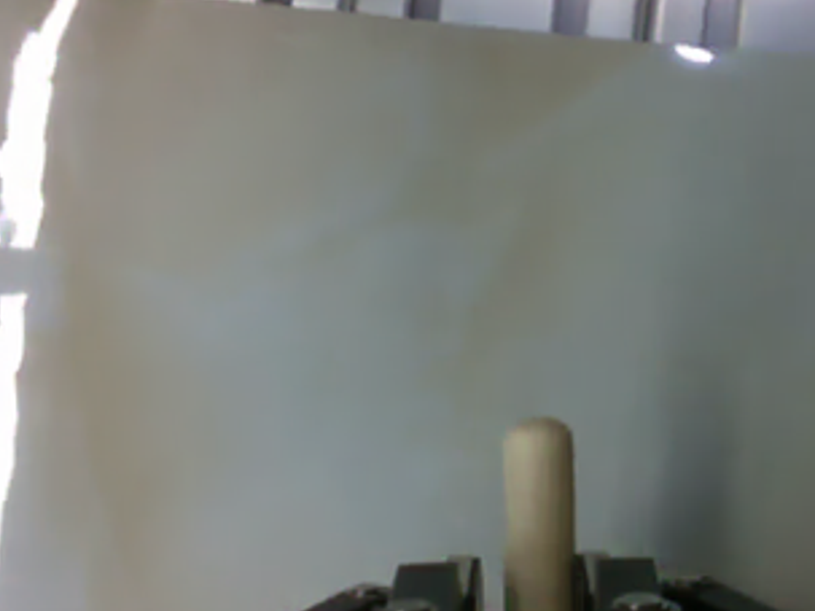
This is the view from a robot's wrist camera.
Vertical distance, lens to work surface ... 0.31 m
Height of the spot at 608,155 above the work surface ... 0.00 m
